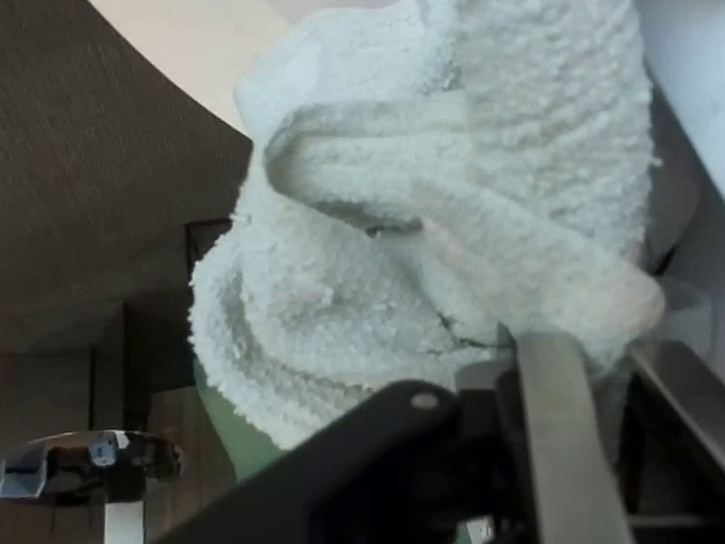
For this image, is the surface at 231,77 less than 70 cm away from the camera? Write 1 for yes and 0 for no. 1
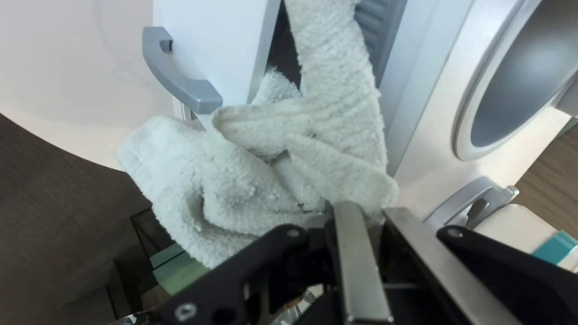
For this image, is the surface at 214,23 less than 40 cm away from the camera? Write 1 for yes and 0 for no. 1
